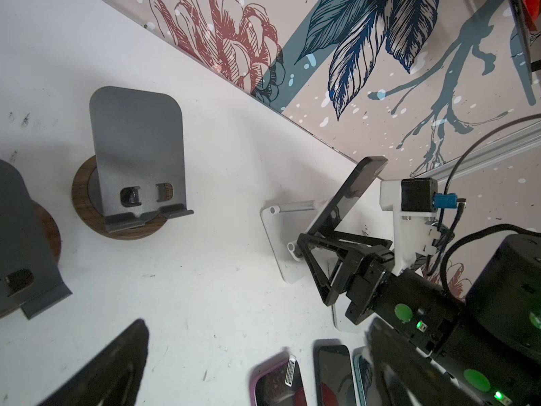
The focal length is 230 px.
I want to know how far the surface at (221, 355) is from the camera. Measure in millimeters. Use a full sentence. The camera sees the surface at (221, 355) at a depth of 241mm.
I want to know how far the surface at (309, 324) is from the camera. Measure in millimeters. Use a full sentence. The camera sees the surface at (309, 324) at a depth of 338mm.
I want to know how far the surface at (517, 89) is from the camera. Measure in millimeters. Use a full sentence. The camera sees the surface at (517, 89) at a depth of 544mm.
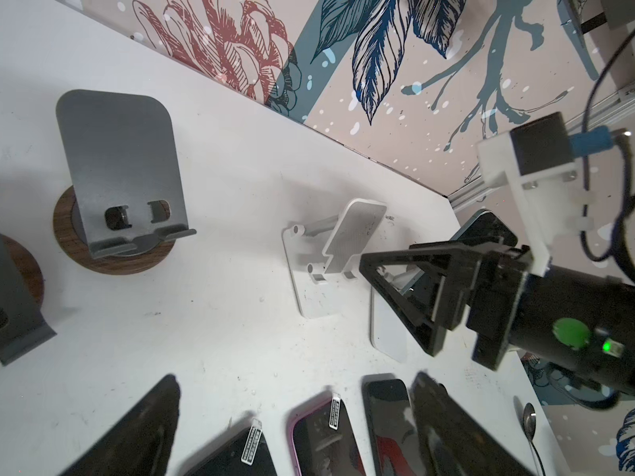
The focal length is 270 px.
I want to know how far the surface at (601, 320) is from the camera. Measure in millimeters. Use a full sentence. The camera sees the surface at (601, 320) at a depth of 161mm.
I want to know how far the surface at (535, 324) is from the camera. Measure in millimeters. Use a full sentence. The camera sees the surface at (535, 324) at a depth of 177mm.
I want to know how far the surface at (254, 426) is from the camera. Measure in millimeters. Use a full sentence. The camera sees the surface at (254, 426) at a depth of 221mm.
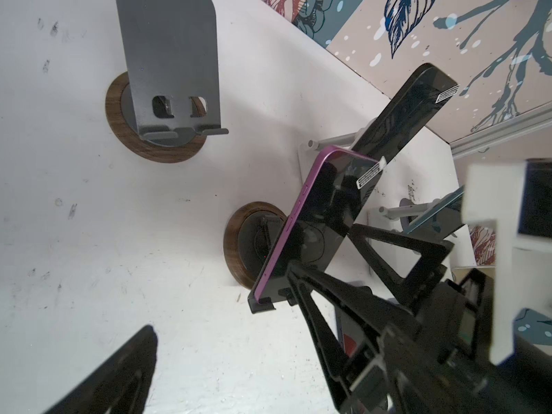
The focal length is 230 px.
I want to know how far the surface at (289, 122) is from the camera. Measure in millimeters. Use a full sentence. The camera sees the surface at (289, 122) at a depth of 339mm.
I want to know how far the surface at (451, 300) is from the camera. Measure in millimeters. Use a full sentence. The camera sees the surface at (451, 300) at a depth of 133mm.
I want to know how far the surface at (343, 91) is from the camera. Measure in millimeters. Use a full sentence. The camera sees the surface at (343, 91) at a depth of 447mm.
